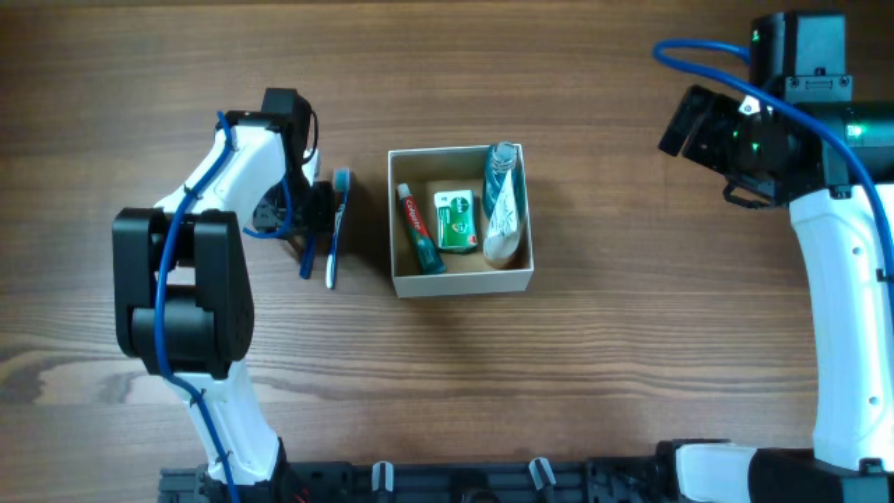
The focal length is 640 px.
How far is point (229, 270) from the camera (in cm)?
49.0
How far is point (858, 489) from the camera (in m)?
0.380
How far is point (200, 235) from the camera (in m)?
0.488
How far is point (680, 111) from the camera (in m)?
0.614
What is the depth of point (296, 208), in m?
0.802
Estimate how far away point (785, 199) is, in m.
0.453
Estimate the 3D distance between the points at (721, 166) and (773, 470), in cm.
27.6
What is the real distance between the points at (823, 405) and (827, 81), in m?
0.232
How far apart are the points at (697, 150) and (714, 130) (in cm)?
2.3
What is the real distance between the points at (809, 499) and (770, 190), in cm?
29.3
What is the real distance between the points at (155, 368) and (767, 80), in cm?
53.6
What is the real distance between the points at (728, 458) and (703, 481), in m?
0.069
